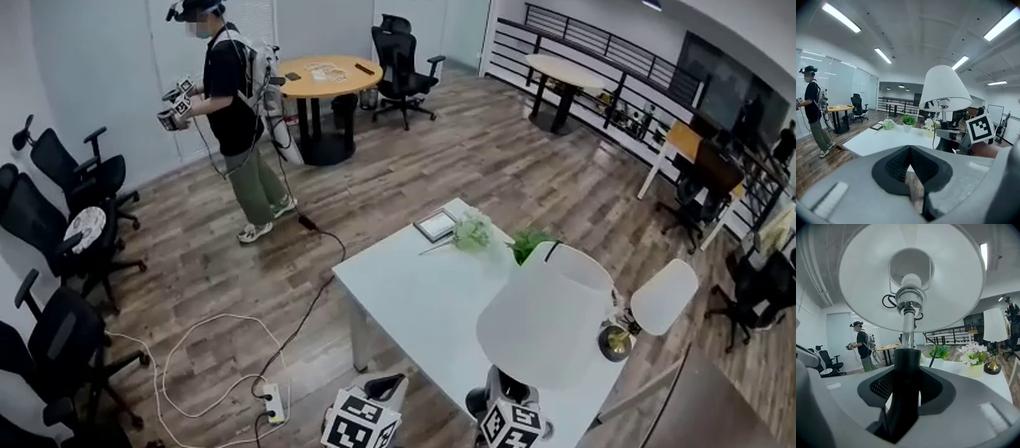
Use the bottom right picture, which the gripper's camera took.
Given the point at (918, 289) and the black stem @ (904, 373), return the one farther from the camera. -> The point at (918, 289)
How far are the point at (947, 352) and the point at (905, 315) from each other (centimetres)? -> Approximately 48.4 cm
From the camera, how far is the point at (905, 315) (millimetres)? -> Approximately 109 mm
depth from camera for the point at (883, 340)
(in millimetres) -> Approximately 2999 mm
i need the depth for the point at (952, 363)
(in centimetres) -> Approximately 48.3 cm
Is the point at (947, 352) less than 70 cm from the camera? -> Yes
